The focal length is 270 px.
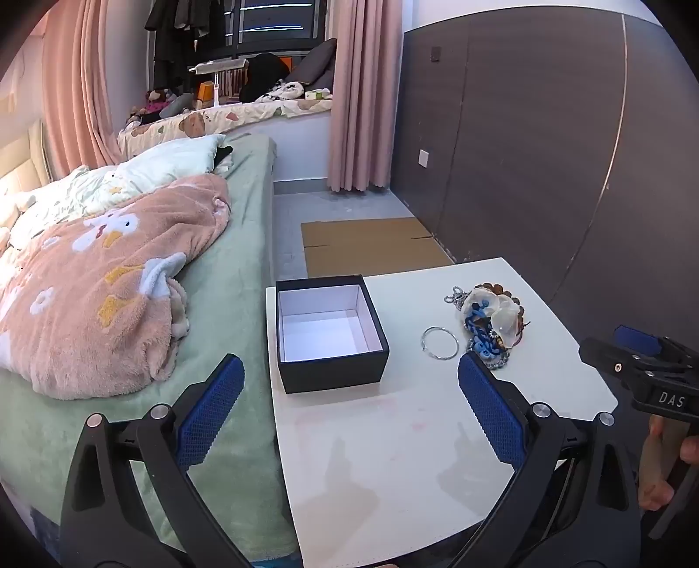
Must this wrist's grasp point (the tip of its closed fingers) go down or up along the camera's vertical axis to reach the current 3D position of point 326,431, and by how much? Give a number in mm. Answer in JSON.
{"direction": "down", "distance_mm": 114}

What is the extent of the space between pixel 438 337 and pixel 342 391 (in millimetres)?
148

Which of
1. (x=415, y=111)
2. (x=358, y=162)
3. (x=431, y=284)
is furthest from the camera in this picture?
(x=358, y=162)

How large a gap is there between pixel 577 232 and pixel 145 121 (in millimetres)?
2642

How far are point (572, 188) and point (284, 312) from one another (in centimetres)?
82.9

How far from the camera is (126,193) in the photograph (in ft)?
1.91

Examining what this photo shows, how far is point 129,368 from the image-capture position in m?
0.22

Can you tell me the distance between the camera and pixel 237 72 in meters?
1.64

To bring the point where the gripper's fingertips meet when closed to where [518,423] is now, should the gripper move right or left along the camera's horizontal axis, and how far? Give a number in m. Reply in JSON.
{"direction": "right", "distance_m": 0.050}

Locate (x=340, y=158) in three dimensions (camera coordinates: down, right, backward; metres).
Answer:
(-0.759, -0.056, -1.562)

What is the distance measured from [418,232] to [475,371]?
56.59 inches

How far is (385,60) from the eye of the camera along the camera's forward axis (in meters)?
1.23

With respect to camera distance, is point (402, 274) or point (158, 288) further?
point (402, 274)

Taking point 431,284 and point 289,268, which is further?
point 289,268

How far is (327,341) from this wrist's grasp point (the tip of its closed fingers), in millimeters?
198

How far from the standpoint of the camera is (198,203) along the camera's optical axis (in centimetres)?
50.6

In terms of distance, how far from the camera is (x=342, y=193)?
1.84m

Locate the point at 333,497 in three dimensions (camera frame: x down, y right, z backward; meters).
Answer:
(0.194, -0.014, -0.182)

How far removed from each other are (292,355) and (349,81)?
1.58m

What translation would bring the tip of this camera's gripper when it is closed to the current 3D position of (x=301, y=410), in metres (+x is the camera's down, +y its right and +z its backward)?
(0.099, -0.049, -0.120)

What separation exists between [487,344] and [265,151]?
1.14m

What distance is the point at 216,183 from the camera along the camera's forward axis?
593mm

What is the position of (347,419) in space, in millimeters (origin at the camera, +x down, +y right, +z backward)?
(141, -2, -247)

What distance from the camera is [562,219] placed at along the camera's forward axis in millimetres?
615

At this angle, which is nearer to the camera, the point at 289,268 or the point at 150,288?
the point at 150,288

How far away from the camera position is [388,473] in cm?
20.3

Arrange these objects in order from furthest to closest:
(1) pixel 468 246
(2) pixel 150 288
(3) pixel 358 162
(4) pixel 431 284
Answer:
(3) pixel 358 162, (1) pixel 468 246, (4) pixel 431 284, (2) pixel 150 288
